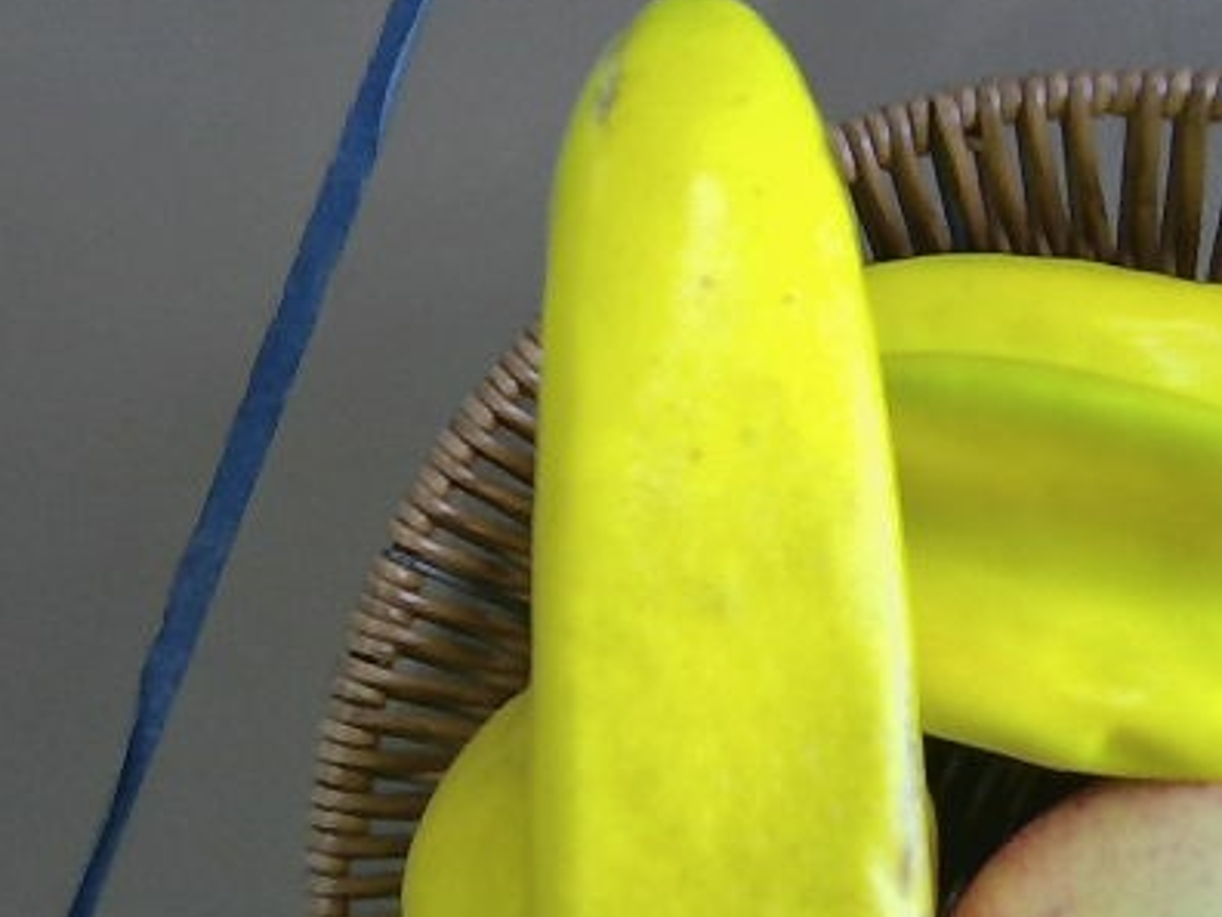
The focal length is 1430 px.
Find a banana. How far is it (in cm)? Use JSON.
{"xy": [729, 866], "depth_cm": 12.8}
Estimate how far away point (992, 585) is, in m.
0.18
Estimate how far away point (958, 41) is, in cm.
25.5
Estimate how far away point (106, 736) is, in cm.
29.7
